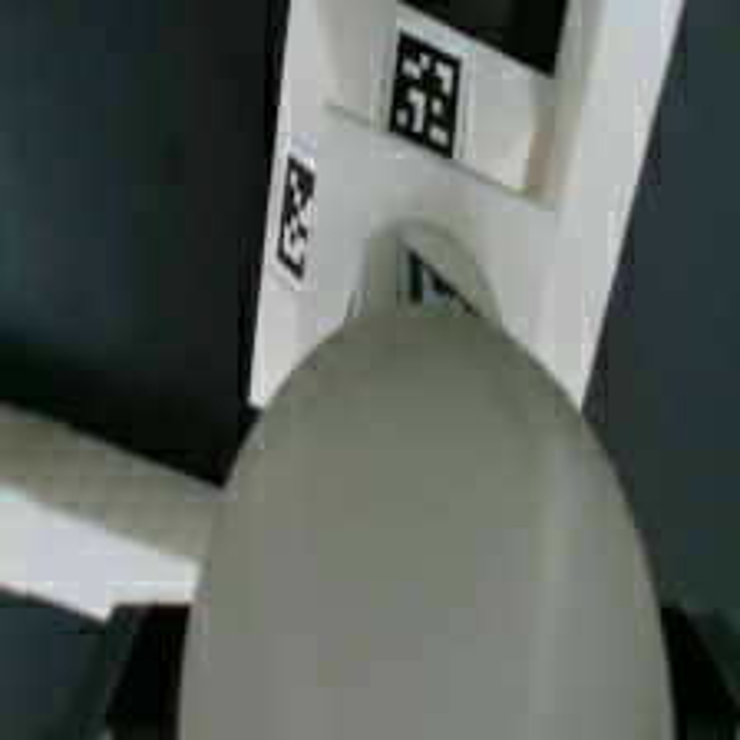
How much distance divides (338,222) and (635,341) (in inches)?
5.13

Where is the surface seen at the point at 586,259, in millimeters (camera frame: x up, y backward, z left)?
(18, -155, -63)

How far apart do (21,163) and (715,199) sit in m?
0.240

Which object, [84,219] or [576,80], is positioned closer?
[576,80]

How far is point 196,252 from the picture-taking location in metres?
0.185

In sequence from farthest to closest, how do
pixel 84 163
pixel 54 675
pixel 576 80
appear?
1. pixel 54 675
2. pixel 84 163
3. pixel 576 80

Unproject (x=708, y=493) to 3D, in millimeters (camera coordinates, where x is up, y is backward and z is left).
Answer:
(-29, -208, -132)

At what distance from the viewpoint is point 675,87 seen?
0.176 m

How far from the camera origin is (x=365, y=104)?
15.4cm

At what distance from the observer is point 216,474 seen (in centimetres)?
20.2

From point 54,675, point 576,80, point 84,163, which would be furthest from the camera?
point 54,675

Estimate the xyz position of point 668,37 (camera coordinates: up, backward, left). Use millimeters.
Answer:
(50, -142, -80)

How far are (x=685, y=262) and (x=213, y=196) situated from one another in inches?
6.64

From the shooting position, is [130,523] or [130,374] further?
[130,374]

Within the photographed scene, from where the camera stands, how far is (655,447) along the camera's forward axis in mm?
204

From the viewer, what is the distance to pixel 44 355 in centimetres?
19.2

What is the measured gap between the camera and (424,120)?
0.155m

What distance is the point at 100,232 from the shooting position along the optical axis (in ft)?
0.601

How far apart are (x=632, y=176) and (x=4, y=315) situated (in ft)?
0.696

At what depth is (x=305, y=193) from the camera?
0.163 meters

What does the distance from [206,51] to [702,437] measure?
0.652ft

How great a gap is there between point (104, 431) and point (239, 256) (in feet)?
0.217

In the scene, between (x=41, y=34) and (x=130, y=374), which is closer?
(x=41, y=34)
